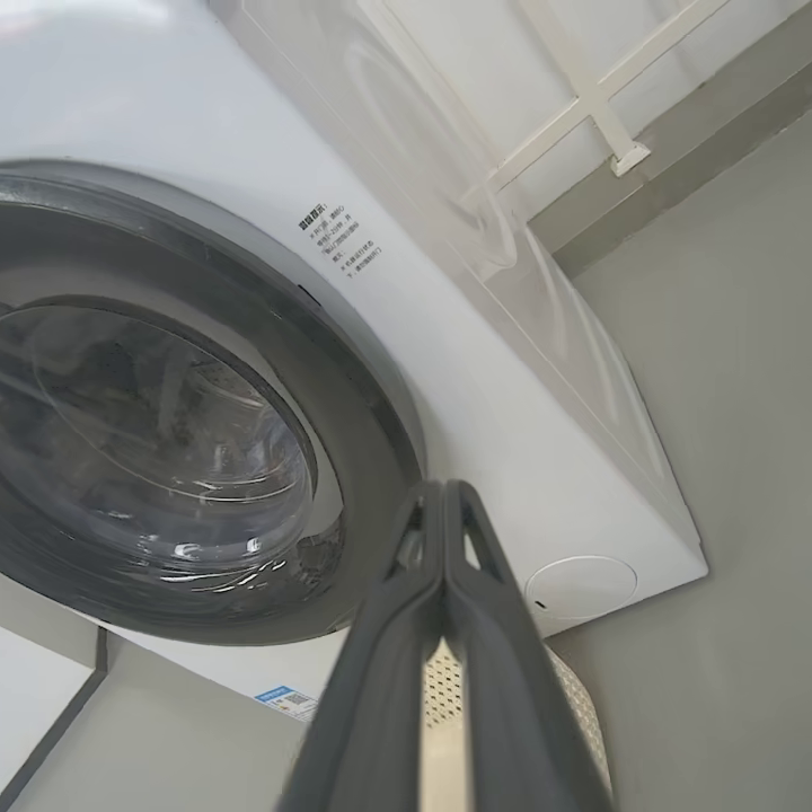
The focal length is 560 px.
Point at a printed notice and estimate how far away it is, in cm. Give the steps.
Pixel: (328, 223)
Edges: (315, 208), (365, 267)
Size in the image = √((365 − 315)² + (267 − 208)²) = 77 px
Real size ≈ 4.5 cm
Depth = focal length × real size ÷ size in the image = 560 × 4.5 ÷ 77 = 32.7 cm
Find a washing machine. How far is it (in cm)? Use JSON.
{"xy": [168, 308], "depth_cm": 32.0}
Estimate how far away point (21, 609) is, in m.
1.579
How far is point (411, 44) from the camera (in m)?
0.969
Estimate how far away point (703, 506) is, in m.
0.581
